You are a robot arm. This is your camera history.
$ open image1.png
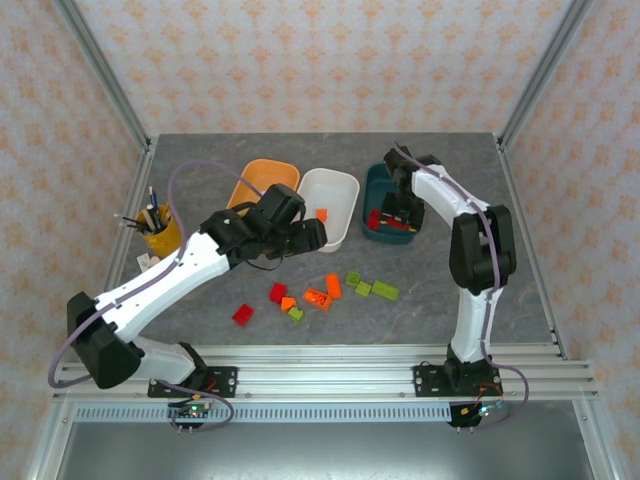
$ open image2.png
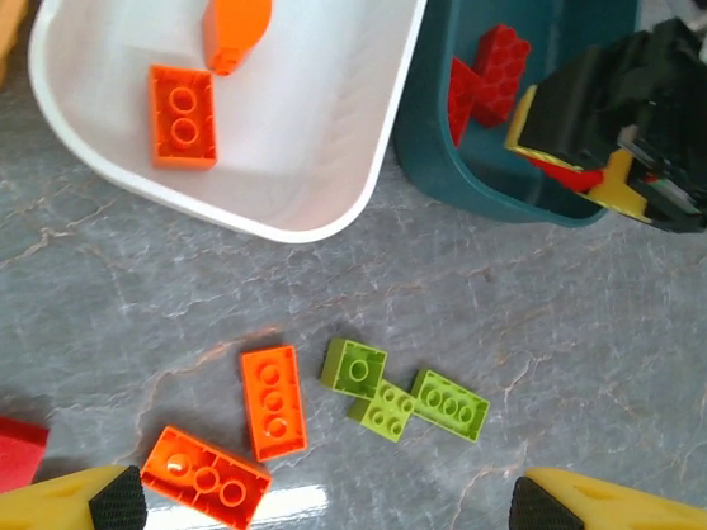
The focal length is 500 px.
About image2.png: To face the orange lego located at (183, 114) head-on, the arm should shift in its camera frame up.
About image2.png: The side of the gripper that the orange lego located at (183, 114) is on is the left.
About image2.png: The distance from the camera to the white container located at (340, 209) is 26 centimeters.
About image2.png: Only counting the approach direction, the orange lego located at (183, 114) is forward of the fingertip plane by 20 centimeters.
